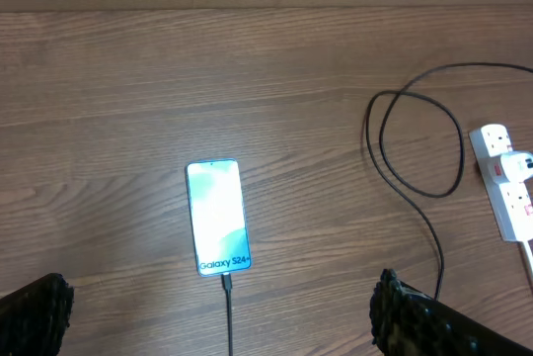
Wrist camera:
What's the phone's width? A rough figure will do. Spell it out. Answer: seventy-four millimetres
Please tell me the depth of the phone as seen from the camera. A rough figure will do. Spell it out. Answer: four hundred fifty-three millimetres
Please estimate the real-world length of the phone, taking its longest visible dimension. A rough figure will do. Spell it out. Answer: one hundred fifty-nine millimetres
